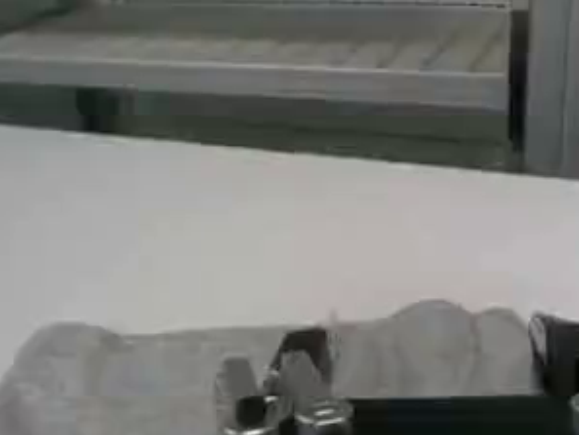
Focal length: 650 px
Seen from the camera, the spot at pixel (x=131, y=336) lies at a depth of 25.9cm.
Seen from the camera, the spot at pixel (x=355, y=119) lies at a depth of 117.6cm.
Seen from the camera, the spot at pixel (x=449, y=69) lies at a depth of 75.4cm.
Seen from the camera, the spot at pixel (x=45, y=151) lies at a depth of 45.6cm.
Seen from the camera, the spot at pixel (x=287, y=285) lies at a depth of 27.2cm.
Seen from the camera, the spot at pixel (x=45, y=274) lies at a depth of 31.2cm.
